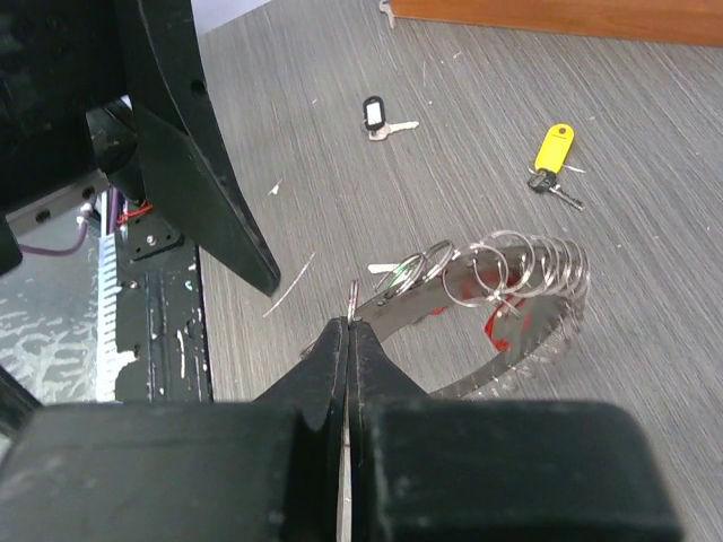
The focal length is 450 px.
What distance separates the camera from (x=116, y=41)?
0.148m

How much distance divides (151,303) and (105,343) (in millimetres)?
65

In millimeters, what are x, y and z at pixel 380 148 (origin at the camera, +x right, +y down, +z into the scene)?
(26, -133, 461)

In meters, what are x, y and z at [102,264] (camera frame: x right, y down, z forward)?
(-0.296, -0.013, 0.515)

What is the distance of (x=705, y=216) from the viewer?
1.120 feet

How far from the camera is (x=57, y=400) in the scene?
45.9cm

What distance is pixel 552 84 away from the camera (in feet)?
1.404

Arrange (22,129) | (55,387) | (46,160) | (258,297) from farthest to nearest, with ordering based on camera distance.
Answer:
1. (55,387)
2. (258,297)
3. (46,160)
4. (22,129)

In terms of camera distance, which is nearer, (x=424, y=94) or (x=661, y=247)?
(x=661, y=247)

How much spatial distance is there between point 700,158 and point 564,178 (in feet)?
0.341

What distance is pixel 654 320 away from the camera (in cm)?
32.5

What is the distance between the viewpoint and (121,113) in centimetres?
42.7

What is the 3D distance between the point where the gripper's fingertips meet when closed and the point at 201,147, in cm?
8.4

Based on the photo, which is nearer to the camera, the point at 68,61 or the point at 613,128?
the point at 68,61

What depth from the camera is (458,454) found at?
3.2cm

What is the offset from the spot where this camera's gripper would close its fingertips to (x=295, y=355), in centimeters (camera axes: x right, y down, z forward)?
(-5.2, 5.4, 25.2)

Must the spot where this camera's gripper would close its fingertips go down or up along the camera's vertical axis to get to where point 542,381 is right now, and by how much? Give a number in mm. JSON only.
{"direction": "down", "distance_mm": 61}

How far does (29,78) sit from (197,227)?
2.90 inches

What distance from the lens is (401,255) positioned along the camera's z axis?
407 millimetres

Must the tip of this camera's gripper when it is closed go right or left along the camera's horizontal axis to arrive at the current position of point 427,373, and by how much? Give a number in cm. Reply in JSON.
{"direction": "right", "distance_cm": 6.1}

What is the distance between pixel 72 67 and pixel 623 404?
1.194ft

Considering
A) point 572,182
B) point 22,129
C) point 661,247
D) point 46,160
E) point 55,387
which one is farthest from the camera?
point 55,387

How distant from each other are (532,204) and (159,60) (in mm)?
328

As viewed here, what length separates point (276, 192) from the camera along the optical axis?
1.577ft

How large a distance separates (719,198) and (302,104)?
414 millimetres

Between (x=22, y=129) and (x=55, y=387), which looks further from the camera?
(x=55, y=387)

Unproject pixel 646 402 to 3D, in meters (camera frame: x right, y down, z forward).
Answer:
(0.204, 0.089, 0.307)
